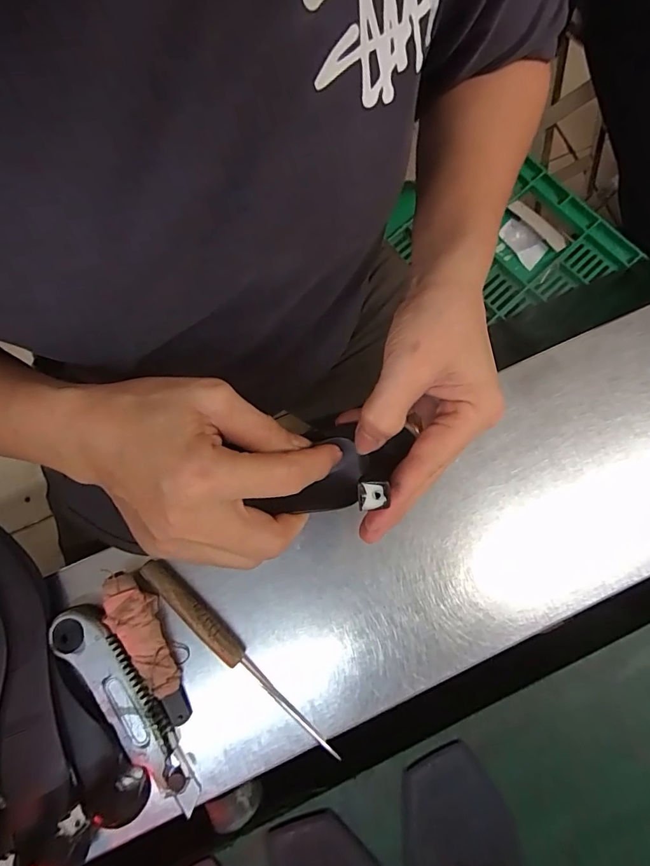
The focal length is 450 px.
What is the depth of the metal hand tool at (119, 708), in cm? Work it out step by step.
Edges: (60, 613), (191, 816)
Physical span across the line of sight ~ 17.1 cm
Span in the image = sqrt((191 - 60)**2 + (816 - 613)**2) = 242 px
Depth = focal length * physical span / span in the image = 450 * 17.1 / 242 = 31.8 cm
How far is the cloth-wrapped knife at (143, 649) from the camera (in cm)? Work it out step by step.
Edges: (104, 582), (191, 715)
Physical span across the line of sight ~ 11.7 cm
Span in the image = sqrt((191 - 104)**2 + (715 - 582)**2) = 159 px
Depth = focal length * physical span / span in the image = 450 * 11.7 / 159 = 33.1 cm
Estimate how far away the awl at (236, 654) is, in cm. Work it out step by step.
Edges: (142, 566), (340, 758)
Physical span across the line of sight ~ 20.5 cm
Span in the image = sqrt((340 - 142)**2 + (758 - 566)**2) = 276 px
Depth = focal length * physical span / span in the image = 450 * 20.5 / 276 = 33.4 cm
